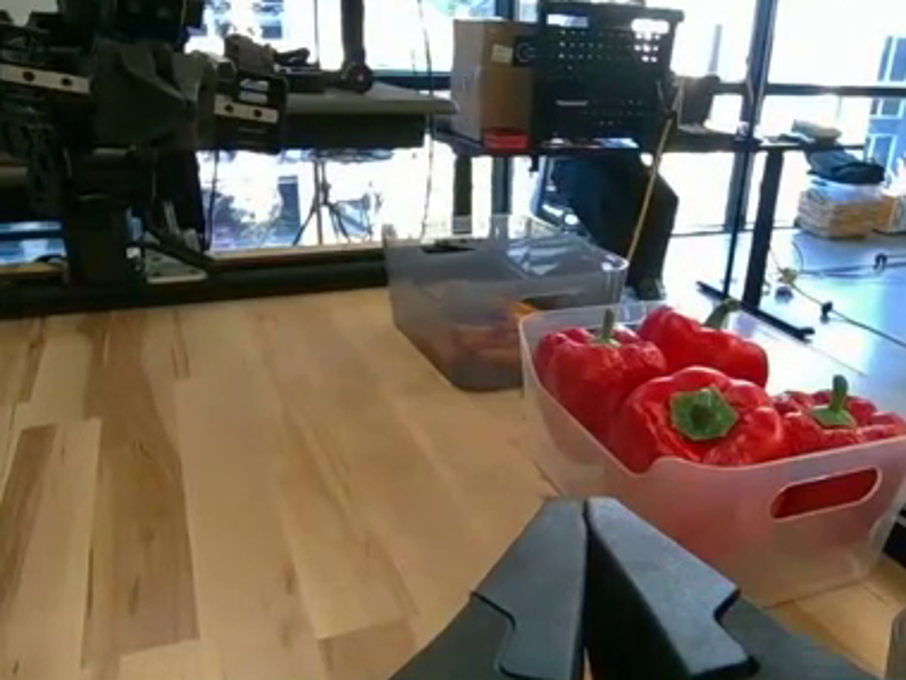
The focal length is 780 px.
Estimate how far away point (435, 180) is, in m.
3.26
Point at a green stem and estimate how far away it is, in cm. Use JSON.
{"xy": [704, 418], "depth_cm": 33.4}
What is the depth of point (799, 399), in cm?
37.6
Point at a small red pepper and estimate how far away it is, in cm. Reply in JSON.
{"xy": [692, 340], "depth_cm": 42.1}
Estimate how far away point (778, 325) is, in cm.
338.2
